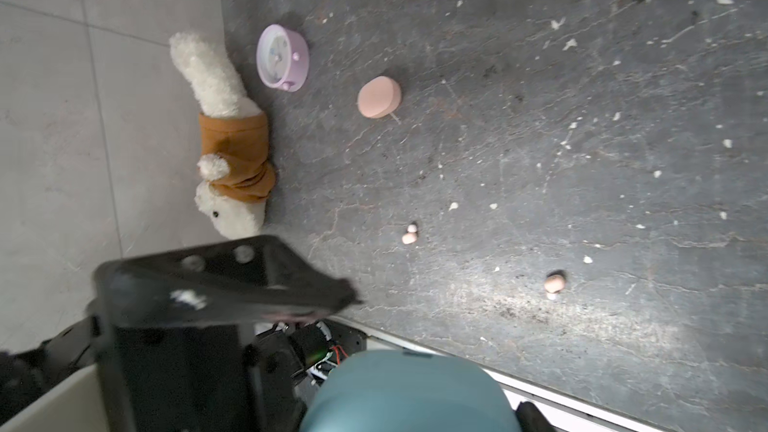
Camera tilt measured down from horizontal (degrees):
52
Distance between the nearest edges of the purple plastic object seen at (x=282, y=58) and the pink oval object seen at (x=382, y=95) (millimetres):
130
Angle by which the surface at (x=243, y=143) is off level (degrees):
87
